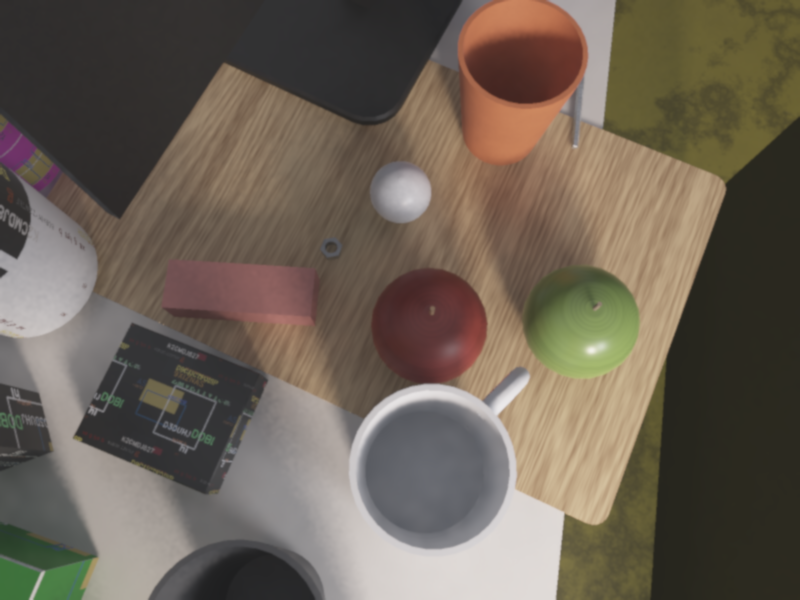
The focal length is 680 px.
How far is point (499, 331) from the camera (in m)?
0.438
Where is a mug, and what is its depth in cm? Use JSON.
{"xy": [436, 467], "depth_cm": 41.2}
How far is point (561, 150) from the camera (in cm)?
47.2
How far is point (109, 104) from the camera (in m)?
0.311
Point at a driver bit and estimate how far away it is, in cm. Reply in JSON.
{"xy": [578, 114], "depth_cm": 47.4}
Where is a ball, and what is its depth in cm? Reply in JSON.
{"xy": [400, 192], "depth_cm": 42.2}
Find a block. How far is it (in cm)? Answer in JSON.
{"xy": [241, 292], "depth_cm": 41.8}
